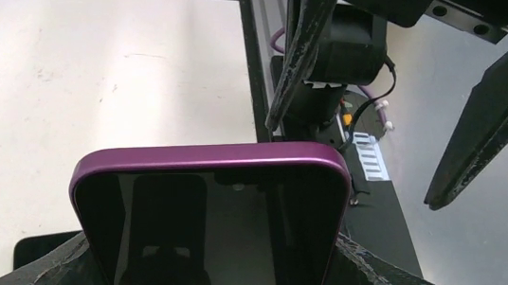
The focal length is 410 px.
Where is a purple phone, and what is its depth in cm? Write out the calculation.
Pixel: (210, 219)
Edge pixels: (101, 268), (329, 259)
Span in the image = √((329 − 101)² + (268 − 259)²) = 228 px
Actual span ≈ 6.7 cm
Distance from the camera = focal length × actual span ÷ span in the image = 410 × 6.7 ÷ 228 = 12.0 cm
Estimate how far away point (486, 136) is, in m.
0.148
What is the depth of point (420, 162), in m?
0.490
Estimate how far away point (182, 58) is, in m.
0.545
